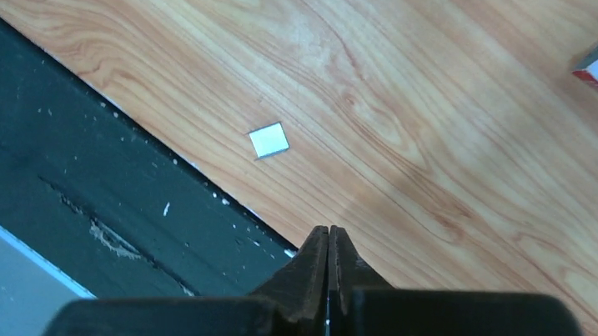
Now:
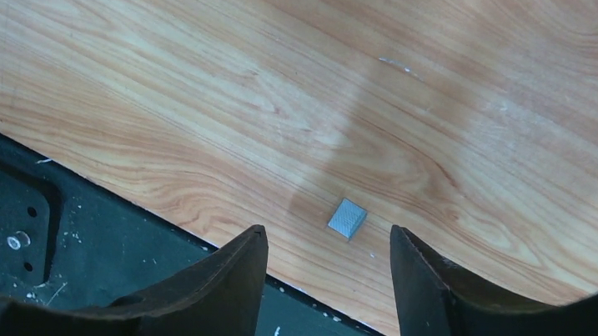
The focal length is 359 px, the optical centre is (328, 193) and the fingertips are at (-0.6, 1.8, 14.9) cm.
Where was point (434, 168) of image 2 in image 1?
[336, 42]
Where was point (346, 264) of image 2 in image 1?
[246, 145]
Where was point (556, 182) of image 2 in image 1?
[451, 76]
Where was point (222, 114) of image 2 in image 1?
out of view
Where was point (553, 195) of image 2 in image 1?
[447, 90]
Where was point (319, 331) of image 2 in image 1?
[208, 213]
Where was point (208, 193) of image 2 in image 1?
[112, 40]
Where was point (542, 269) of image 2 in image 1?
[427, 173]
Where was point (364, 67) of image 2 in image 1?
out of view
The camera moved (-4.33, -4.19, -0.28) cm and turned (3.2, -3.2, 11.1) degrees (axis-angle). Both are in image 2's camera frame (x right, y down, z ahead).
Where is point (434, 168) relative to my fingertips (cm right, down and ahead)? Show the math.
Match in image 1: (336, 42)
Lens distortion: small
Corrected for the turn = (336, 42) rotated by (-3.2, 3.2, -11.1) degrees = (329, 64)
Shift in x = 329 − 434 = -105 px
Pixels from centre = 329 − 328 = 1 px
Depth = (focal length × move right − pixels from centre × move ahead) ÷ shift = (359 × (-4.33) − 1 × (-0.28)) ÷ (-105) = (-1554.47 − (-0.28)) ÷ (-105) = -1554.19 ÷ (-105) = 14.8 cm
Right of the camera = (x − centre x) × depth ÷ focal length = (434 − 328) × 14.8 ÷ 359 = 4.4 cm
Down from the camera = (y − centre y) × depth ÷ focal length = (168 − 193) × 14.8 ÷ 359 = -1.0 cm
From the fingertips = (right, down, depth) − fingertips = (4.4, -1.0, 14.8) − (-0.6, 1.8, 14.9) = (5.0, -2.8, -0.1) cm
Between the fingers? no
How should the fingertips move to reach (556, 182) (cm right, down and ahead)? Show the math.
Match in image 1: (451, 76)
Lens distortion: small
Corrected for the turn = (451, 76) rotated by (-3.2, 3.2, -11.1) degrees = (448, 72)
Shift in y = 72 − 182 = -110 px
Pixels from centre = 72 − 193 = -121 px
Depth = (focal length × move down − pixels from centre × move ahead) ÷ shift = (359 × (-4.19) − (-121) × (-0.28)) ÷ (-110) = (-1504.21 − 33.88) ÷ (-110) = -1538.09 ÷ (-110) = 14.0 cm
Right of the camera = (x − centre x) × depth ÷ focal length = (556 − 328) × 14.0 ÷ 359 = 8.9 cm
Down from the camera = (y − centre y) × depth ÷ focal length = (182 − 193) × 14.0 ÷ 359 = -0.4 cm
From the fingertips = (right, down, depth) − fingertips = (8.9, -0.4, 14.0) − (-0.6, 1.8, 14.9) = (9.5, -2.2, -0.9) cm
Between the fingers? no
